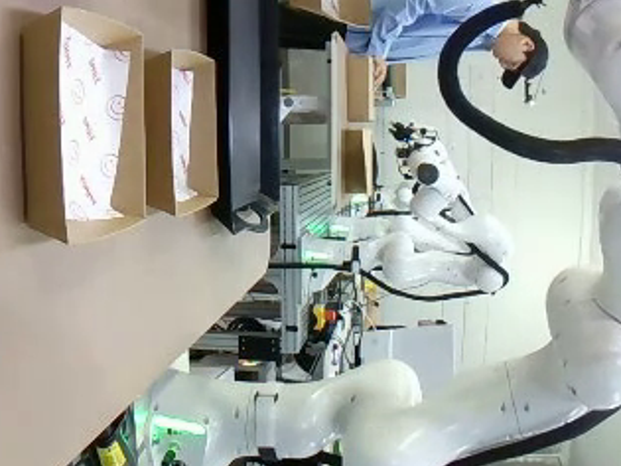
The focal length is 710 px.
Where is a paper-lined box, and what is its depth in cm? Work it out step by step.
Pixel: (83, 184)
Opposite edges: (81, 10), (86, 241)
Size in pixels = √((86 − 81)² + (241 − 10)²) = 231 px
Physical size ≈ 15.7 cm
Distance from the camera = focal length × physical size ÷ size in pixels = 710 × 15.7 ÷ 231 = 48.3 cm
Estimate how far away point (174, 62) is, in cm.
64.2
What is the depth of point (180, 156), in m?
0.670
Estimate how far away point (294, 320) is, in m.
2.608
